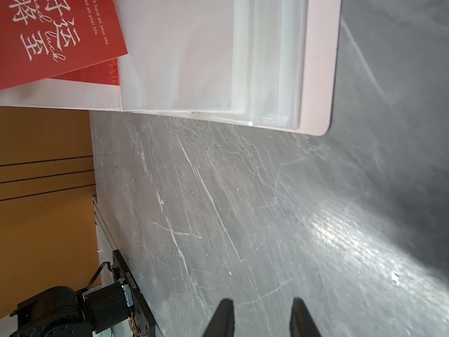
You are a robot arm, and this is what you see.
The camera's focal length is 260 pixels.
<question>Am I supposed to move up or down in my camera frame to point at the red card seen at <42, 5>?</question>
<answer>Up.</answer>
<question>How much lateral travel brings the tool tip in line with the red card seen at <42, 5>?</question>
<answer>Left: 21.5 centimeters.</answer>
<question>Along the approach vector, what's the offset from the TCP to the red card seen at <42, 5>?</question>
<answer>About 22.2 centimeters.</answer>
